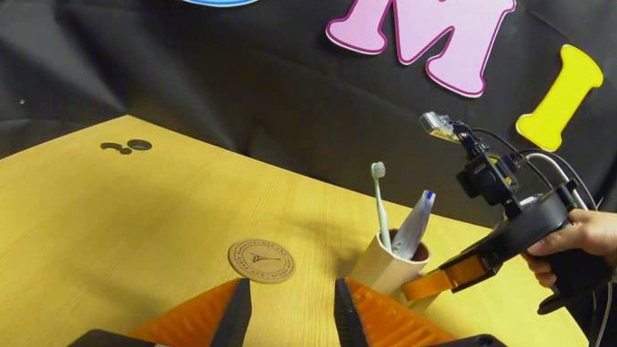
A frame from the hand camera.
Q: delta depth point 290,154 vs point 312,229?
(A) 10.7 inches
(B) 6.3 inches
A: (B) 6.3 inches
Q: How far does point 212,276 lie from the point of view of this shot?
(A) 7.3 inches
(B) 12.1 inches
A: (B) 12.1 inches
Q: Point 455,216 farther than point 466,53 by?
(A) 4.0 inches
(B) 8.7 inches
(C) 1.9 inches
(D) 19.0 inches
A: (B) 8.7 inches
